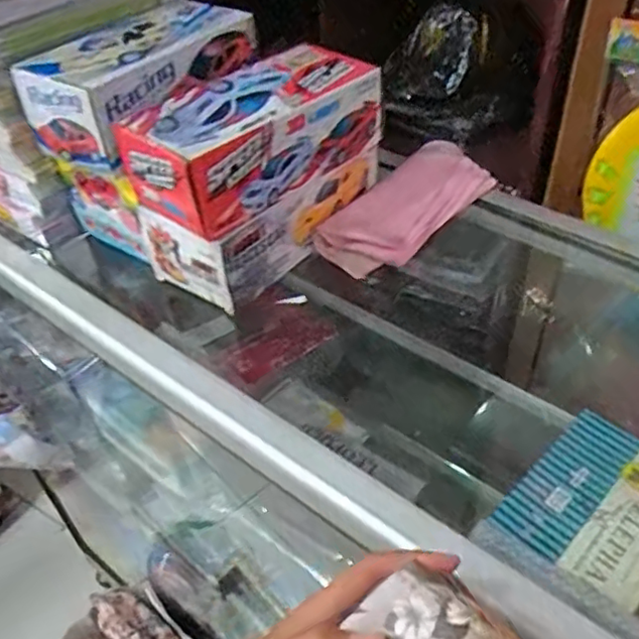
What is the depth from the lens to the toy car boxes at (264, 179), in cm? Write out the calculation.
Opposite edges: (140, 228), (381, 133)
True size across the line of sight ≈ 22.6 cm
Apparent size = √((381 - 140)² + (228 - 133)²) = 259 px
Focal length ≈ 630 px
Depth = focal length × true size / apparent size = 630 × 22.6 / 259 = 55.0 cm
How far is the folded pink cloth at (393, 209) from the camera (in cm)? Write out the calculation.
Opposite edges: (334, 265), (471, 159)
True size across the line of sight ≈ 17.2 cm
Apparent size = √((471 - 334)² + (265 - 159)²) = 173 px
Depth = focal length × true size / apparent size = 630 × 17.2 / 173 = 62.6 cm
